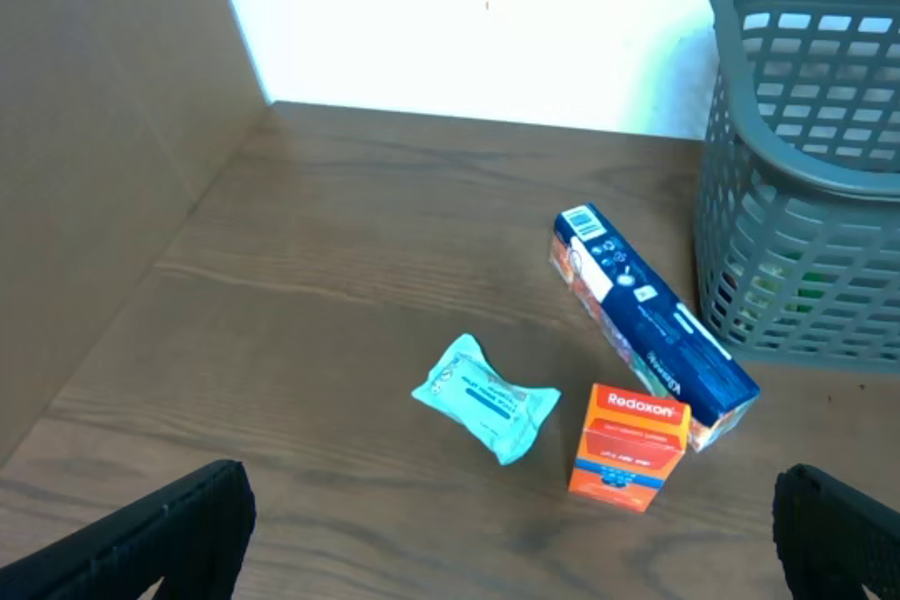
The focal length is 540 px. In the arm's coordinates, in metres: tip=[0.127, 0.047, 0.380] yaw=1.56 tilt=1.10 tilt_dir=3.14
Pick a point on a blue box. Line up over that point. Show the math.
Blue box: at (685, 369)
Spot straight below the gripper: below the picture
Offset right in the picture ≈ 0.150 m
Offset up in the picture ≈ 0.203 m
Picture right, in the arm's axes = (cos(yaw), sin(yaw)) = (cos(1.56), sin(1.56)) = (0.011, 1.000)
Picture up, in the arm's axes = (-sin(yaw), cos(yaw)) = (-1.000, 0.011)
Move = offset right × picture right + offset up × picture up = 0.150 × (0.011, 1.000) + 0.203 × (-1.000, 0.011) = (-0.201, 0.152) m
Target = tip + move = (0.127, 0.047) + (-0.201, 0.152) = (-0.074, 0.199) m
Length of the move = √((-0.201)² + 0.152²) = 0.252 m
Lined up to begin with (within 0.02 m)? 0.252 ≥ 0.02, so no
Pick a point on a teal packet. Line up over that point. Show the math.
Teal packet: at (500, 409)
Spot straight below the gripper: below the picture
Offset right in the picture ≈ -0.011 m
Offset up in the picture ≈ 0.182 m
Picture right, in the arm's axes = (cos(yaw), sin(yaw)) = (cos(1.56), sin(1.56)) = (0.011, 1.000)
Picture up, in the arm's axes = (-sin(yaw), cos(yaw)) = (-1.000, 0.011)
Move = offset right × picture right + offset up × picture up = -0.011 × (0.011, 1.000) + 0.182 × (-1.000, 0.011) = (-0.182, -0.009) m
Target = tip + move = (0.127, 0.047) + (-0.182, -0.009) = (-0.055, 0.038) m
Length of the move = √((-0.182)² + (-0.009)²) = 0.182 m
Lined up to begin with (within 0.02 m)? 0.182 ≥ 0.02, so no
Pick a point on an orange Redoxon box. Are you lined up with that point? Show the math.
Orange Redoxon box: at (634, 439)
Spot straight below the gripper: below the picture
Offset right in the picture ≈ 0.083 m
Offset up in the picture ≈ 0.113 m
Picture right, in the arm's axes = (cos(yaw), sin(yaw)) = (cos(1.56), sin(1.56)) = (0.011, 1.000)
Picture up, in the arm's axes = (-sin(yaw), cos(yaw)) = (-1.000, 0.011)
Move = offset right × picture right + offset up × picture up = 0.083 × (0.011, 1.000) + 0.113 × (-1.000, 0.011) = (-0.112, 0.084) m
Target = tip + move = (0.127, 0.047) + (-0.112, 0.084) = (0.015, 0.131) m
Length of the move = √((-0.112)² + 0.084²) = 0.140 m
Lined up (within 0.02 m)? 0.140 ≥ 0.02, so no
